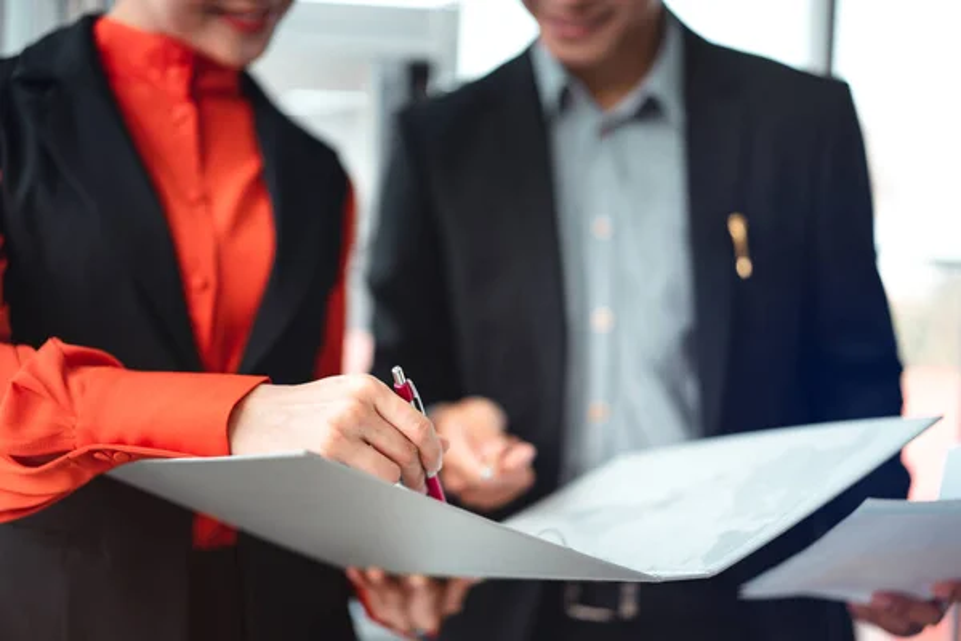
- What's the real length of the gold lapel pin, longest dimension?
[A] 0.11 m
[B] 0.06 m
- B
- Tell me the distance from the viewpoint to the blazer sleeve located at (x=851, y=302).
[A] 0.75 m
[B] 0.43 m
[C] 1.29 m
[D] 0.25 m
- C
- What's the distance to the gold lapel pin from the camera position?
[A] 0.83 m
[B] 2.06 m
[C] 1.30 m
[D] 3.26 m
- C
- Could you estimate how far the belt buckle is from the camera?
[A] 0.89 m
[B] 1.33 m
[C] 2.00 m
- B
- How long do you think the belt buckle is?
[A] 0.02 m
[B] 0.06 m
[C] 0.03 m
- B
